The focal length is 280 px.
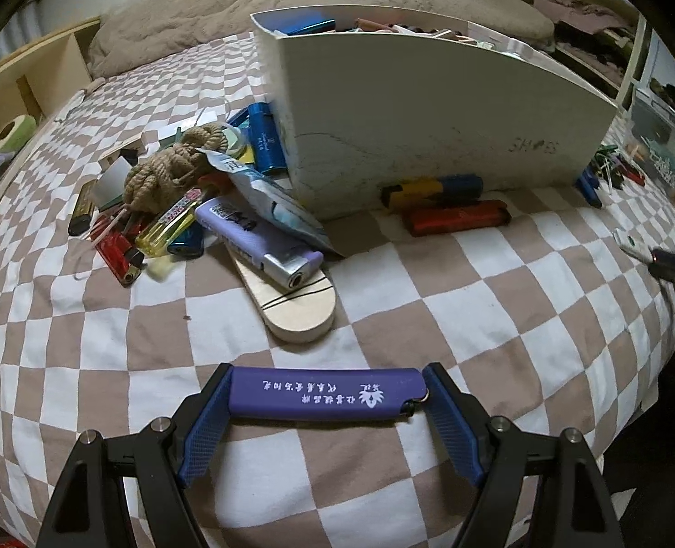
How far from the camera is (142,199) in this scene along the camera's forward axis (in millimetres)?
138

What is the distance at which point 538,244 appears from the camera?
0.16 meters

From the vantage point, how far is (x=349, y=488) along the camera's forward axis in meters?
0.09

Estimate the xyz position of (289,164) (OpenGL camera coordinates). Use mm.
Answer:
(-30, 70, -168)

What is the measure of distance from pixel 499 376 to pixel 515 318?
0.114ft

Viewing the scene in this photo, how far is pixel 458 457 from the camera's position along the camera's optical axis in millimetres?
68

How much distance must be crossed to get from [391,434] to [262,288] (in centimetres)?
8.5

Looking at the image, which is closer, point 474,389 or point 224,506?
point 224,506

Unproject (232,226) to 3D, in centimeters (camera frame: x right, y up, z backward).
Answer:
(-5.2, 2.4, -13.2)

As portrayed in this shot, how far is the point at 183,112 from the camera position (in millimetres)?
289

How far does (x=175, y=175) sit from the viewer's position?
0.15 m

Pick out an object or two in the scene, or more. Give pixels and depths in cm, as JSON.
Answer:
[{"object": "checkered blanket", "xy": [489, 300], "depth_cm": 13.4}, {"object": "wooden paddle", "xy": [294, 304], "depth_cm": 12.1}, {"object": "white container", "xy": [421, 113], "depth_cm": 12.3}, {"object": "purple lighter", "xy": [326, 391], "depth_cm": 9.8}]

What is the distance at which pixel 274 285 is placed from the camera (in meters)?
0.13

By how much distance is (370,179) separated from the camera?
0.16 meters

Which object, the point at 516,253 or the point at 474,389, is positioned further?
the point at 516,253

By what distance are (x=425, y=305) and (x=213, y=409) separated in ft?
0.35

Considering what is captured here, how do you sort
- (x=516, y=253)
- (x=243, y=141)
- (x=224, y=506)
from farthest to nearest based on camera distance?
(x=243, y=141) > (x=516, y=253) > (x=224, y=506)

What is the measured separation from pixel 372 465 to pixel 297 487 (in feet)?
0.10
